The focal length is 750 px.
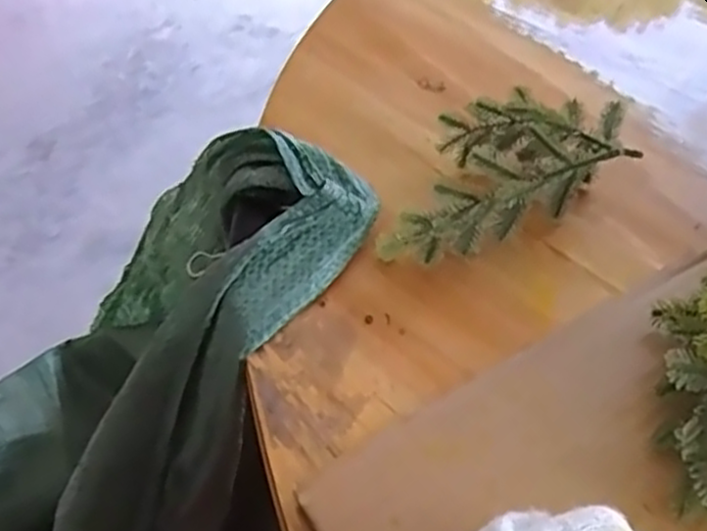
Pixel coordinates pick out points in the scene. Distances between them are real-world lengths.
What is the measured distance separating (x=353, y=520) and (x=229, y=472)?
0.134m

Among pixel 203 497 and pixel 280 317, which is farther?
pixel 203 497

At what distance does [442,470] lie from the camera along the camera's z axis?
29.7 centimetres

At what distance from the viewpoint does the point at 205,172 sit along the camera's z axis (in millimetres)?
495

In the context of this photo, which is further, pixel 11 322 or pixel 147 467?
pixel 11 322

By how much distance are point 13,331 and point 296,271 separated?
1.178 m

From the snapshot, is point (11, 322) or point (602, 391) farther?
point (11, 322)

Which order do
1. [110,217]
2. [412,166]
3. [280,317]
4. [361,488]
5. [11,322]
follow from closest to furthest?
[361,488]
[280,317]
[412,166]
[11,322]
[110,217]

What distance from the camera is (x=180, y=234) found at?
0.564 metres

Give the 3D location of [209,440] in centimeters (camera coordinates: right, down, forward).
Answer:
(-7.5, 9.0, 39.0)

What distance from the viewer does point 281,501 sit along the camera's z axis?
30.1cm

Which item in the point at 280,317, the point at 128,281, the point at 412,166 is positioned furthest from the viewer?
the point at 128,281

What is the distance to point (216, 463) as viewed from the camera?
39.5cm

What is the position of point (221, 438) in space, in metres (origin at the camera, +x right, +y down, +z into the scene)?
(-0.068, 0.089, 0.388)

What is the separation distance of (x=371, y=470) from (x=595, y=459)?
89 millimetres

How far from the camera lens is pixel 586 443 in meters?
0.301

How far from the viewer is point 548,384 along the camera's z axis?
0.321 m

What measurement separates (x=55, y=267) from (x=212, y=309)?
1211mm

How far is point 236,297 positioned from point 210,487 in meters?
0.108

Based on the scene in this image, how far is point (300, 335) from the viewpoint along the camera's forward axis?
1.190 feet

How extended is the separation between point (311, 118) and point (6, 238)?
1.217 m

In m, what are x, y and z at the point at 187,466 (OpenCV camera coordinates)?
(-0.088, 0.107, 0.401)

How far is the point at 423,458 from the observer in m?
0.303
